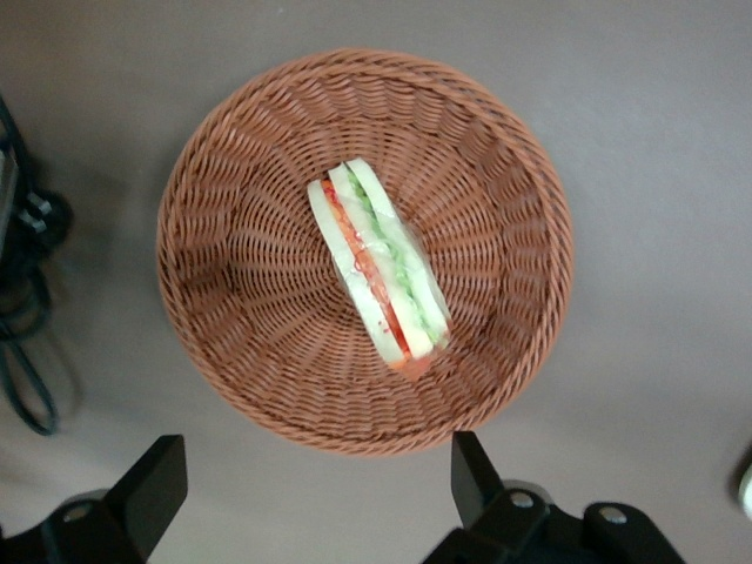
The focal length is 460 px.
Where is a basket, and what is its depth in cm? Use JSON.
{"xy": [235, 353], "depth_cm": 36.7}
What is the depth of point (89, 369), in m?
0.42
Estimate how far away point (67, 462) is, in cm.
44.8
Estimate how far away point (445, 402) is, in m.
0.36
